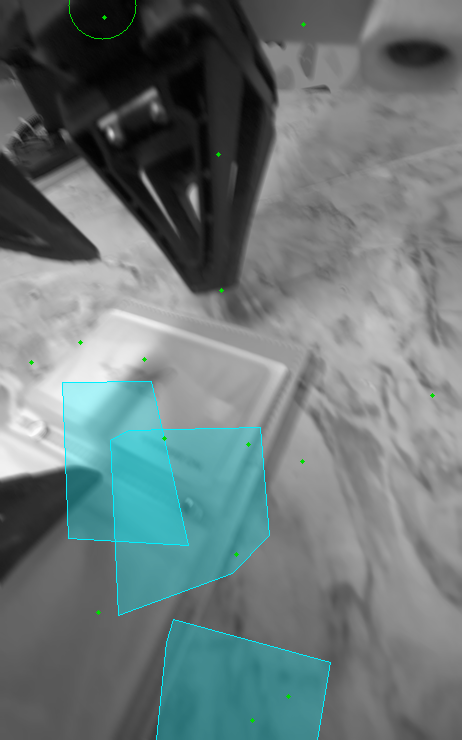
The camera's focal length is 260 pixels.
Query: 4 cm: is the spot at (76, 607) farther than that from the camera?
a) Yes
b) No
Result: a
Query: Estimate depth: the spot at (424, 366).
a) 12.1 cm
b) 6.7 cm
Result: a
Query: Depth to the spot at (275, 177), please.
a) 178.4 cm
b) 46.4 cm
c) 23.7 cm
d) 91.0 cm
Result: c
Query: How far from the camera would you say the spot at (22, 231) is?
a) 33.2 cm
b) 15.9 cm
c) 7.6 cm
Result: c
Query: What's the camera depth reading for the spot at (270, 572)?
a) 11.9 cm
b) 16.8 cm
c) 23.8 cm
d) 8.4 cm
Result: d
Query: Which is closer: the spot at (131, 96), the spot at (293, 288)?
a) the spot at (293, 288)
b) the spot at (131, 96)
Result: b
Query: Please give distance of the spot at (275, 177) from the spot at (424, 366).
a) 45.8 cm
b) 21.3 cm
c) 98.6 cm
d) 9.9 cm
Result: b
